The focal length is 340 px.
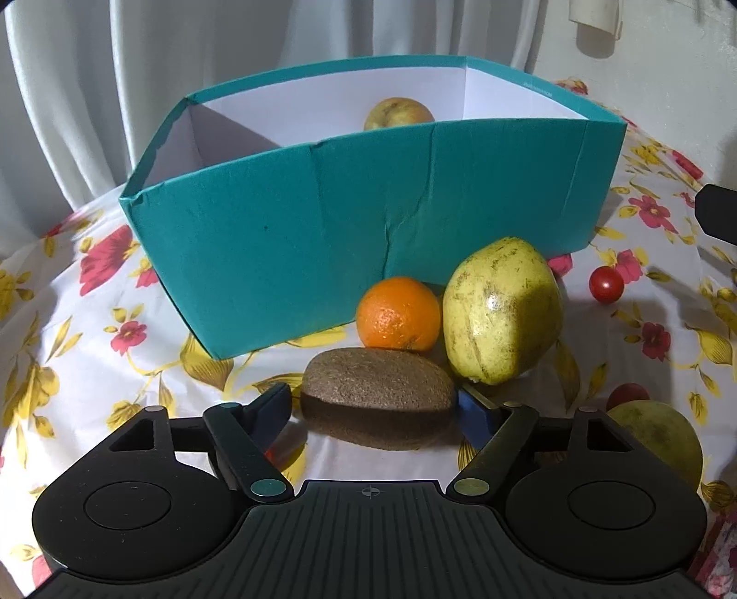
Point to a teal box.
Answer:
(369,221)

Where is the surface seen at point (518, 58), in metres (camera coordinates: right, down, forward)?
(0.299, -0.491, 0.510)

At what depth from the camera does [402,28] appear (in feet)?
1.235

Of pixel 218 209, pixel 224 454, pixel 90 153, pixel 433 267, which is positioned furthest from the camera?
pixel 90 153

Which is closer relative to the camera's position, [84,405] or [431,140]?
[431,140]

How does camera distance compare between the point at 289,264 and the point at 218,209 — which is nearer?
the point at 218,209

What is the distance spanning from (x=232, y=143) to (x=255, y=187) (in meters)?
0.213

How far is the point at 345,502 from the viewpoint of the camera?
57 mm

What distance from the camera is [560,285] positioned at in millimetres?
209

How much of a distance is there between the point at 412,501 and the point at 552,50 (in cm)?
78.2

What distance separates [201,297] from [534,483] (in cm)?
14.7

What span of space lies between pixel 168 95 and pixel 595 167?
419mm

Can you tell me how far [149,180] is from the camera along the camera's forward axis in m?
0.134

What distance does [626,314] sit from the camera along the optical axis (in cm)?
18.9

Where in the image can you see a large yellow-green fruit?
(501, 311)

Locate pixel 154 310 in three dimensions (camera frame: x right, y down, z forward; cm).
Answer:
(-15.0, 0.4, 20.9)

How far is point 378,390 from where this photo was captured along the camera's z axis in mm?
124

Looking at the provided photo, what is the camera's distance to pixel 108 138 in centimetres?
28.2

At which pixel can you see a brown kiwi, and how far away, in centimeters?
(377,396), 12.3 centimeters

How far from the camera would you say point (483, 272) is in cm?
14.4

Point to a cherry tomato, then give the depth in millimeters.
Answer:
[605, 284], 188 millimeters

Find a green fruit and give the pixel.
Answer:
(658,437)
